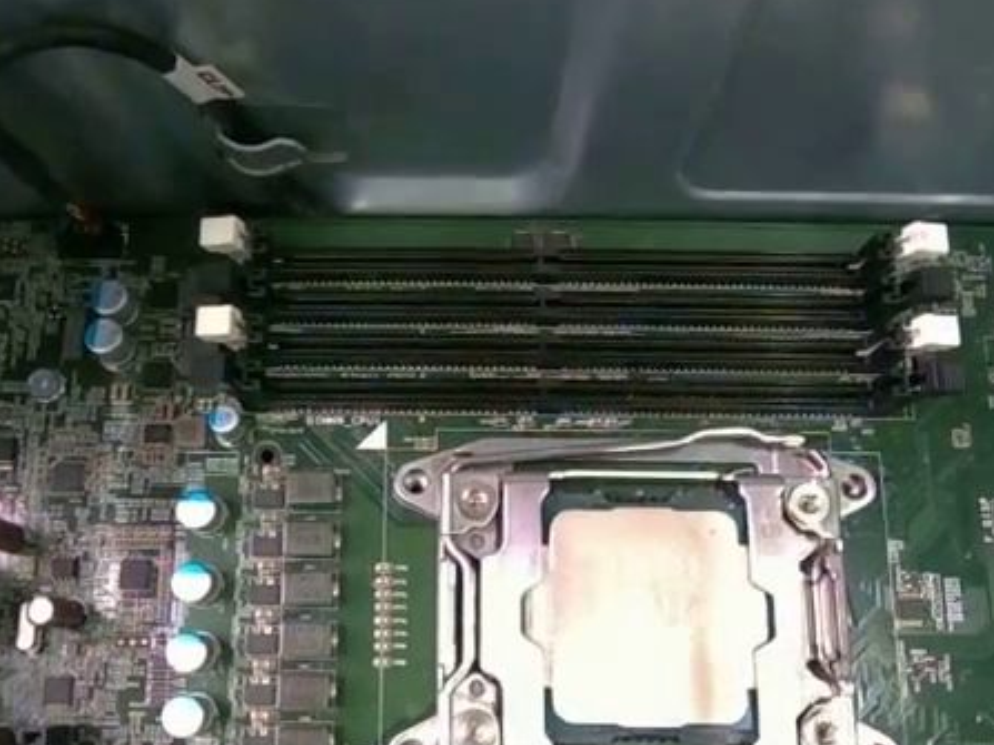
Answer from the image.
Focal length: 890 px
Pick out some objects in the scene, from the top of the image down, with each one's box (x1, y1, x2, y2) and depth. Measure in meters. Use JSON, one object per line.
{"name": "cylindrical capacitor", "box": [89, 278, 138, 327], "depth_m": 0.189}
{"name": "black RAM slot", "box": [251, 296, 869, 331], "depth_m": 0.193}
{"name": "cylindrical capacitor", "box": [85, 318, 136, 371], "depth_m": 0.187}
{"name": "black RAM slot", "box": [267, 331, 861, 376], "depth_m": 0.192}
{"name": "black RAM slot", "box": [242, 374, 885, 416], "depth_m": 0.190}
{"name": "cylindrical capacitor", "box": [205, 396, 245, 447], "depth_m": 0.183}
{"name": "cylindrical capacitor", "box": [176, 489, 227, 534], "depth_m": 0.179}
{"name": "cylindrical capacitor", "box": [171, 560, 225, 605], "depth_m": 0.176}
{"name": "cylindrical capacitor", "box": [27, 594, 87, 629], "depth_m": 0.172}
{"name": "cylindrical capacitor", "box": [165, 632, 222, 674], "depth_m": 0.174}
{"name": "cylindrical capacitor", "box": [160, 694, 218, 738], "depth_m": 0.171}

